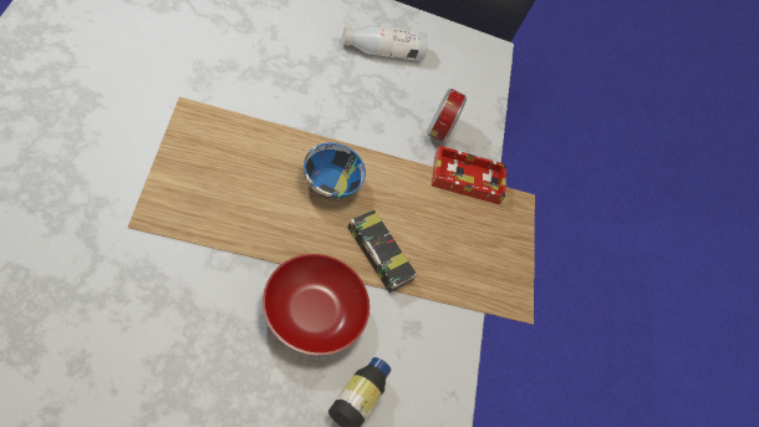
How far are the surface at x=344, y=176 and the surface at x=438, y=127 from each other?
~174 millimetres
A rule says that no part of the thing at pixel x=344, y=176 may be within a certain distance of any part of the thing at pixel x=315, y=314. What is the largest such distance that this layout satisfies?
~94 millimetres
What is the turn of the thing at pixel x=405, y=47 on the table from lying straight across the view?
~5 deg
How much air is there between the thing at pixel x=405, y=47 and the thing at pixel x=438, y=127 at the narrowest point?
~100 millimetres
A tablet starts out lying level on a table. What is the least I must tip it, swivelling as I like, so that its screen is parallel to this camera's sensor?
~34 deg
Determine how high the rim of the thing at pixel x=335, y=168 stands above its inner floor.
~38 millimetres
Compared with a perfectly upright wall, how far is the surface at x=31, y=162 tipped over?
~90 deg
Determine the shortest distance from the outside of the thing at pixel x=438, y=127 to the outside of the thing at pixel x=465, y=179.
~10 millimetres
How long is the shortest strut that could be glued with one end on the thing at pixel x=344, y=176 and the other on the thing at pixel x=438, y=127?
~141 millimetres
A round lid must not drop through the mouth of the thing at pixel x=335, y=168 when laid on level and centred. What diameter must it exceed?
~88 millimetres
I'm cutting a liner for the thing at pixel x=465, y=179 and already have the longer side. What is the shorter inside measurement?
~56 millimetres
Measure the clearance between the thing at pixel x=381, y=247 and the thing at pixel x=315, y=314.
~40 millimetres
